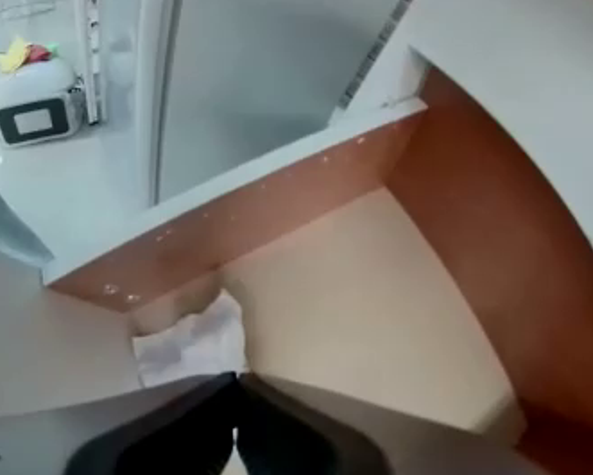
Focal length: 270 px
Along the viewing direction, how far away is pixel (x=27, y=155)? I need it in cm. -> approximately 56.8 cm
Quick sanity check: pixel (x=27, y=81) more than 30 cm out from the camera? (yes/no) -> yes
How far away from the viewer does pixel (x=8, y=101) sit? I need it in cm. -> approximately 41.8 cm
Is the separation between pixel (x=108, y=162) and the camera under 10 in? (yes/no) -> no
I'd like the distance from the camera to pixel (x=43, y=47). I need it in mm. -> approximately 436 mm
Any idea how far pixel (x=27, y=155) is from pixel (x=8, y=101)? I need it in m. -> approximately 0.202 m
